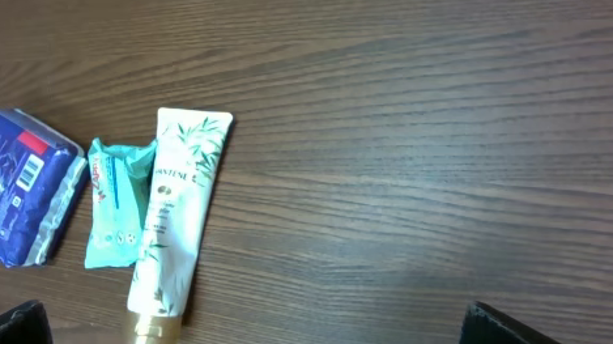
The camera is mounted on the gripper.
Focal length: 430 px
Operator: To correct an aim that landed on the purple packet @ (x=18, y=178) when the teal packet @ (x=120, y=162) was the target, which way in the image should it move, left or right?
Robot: Right.
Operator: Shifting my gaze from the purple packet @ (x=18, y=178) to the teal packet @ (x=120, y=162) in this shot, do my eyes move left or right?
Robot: Right.
